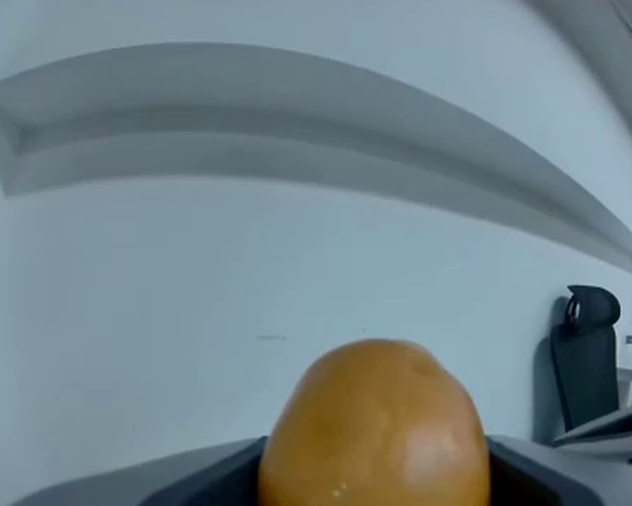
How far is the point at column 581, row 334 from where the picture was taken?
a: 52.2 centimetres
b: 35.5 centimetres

a

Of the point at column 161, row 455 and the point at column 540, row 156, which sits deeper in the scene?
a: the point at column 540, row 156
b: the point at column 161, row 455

a

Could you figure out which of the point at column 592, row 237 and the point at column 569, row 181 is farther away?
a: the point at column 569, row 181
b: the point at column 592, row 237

b

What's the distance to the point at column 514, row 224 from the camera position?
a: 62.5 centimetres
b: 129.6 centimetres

a

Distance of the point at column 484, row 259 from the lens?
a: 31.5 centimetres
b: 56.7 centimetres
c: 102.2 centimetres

b

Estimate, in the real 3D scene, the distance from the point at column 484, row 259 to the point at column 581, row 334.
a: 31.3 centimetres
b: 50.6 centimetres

b

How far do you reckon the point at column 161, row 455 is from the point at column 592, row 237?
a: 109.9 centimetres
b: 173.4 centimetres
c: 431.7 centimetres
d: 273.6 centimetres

b

